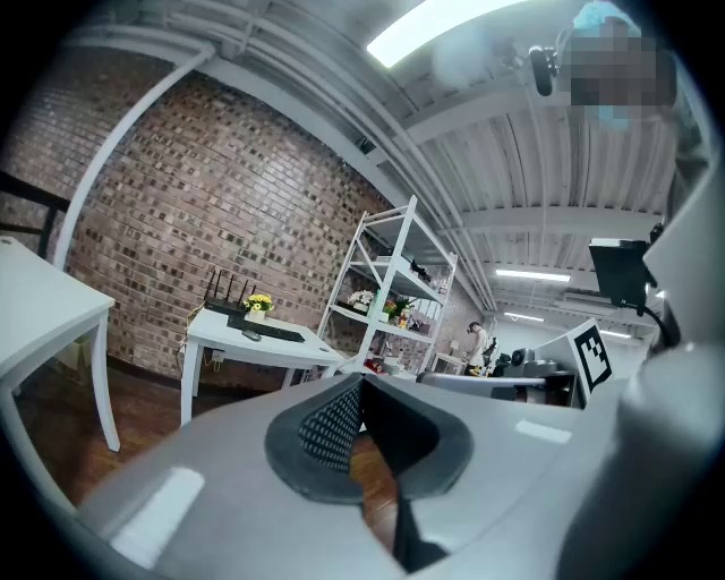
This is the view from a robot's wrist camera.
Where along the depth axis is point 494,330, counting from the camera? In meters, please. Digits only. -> 4.488
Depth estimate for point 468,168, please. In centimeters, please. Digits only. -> 156.0
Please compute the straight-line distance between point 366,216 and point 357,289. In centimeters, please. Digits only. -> 73.5
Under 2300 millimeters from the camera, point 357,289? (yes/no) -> yes
